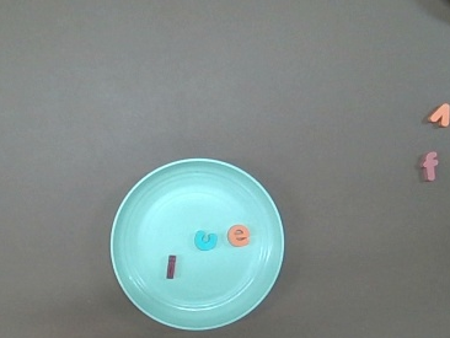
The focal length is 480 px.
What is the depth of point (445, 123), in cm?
54.3
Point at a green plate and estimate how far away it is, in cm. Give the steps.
Location: (186, 198)
Endpoints: (111, 244), (283, 244)
Size in the image = 283 − 111 = 172 px
Actual size ≈ 19.6 cm
Depth = focal length × actual size ÷ size in the image = 480 × 19.6 ÷ 172 = 54.7 cm
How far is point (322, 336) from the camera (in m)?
0.583
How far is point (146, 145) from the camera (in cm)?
55.2
